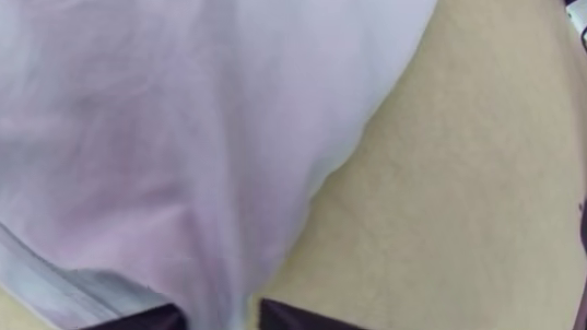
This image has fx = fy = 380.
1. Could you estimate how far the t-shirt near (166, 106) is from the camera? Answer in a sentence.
The camera sees the t-shirt near (166, 106) at a depth of 0.132 metres.
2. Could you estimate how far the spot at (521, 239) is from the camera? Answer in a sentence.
The camera sees the spot at (521, 239) at a depth of 0.206 metres.
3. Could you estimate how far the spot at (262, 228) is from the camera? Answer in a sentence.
The camera sees the spot at (262, 228) at a depth of 0.135 metres.
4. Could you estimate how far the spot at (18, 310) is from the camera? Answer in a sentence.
The camera sees the spot at (18, 310) at a depth of 0.094 metres.
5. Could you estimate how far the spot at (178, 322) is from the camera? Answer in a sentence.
The camera sees the spot at (178, 322) at a depth of 0.082 metres.
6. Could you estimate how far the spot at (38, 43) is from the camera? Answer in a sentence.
The camera sees the spot at (38, 43) at a depth of 0.118 metres.
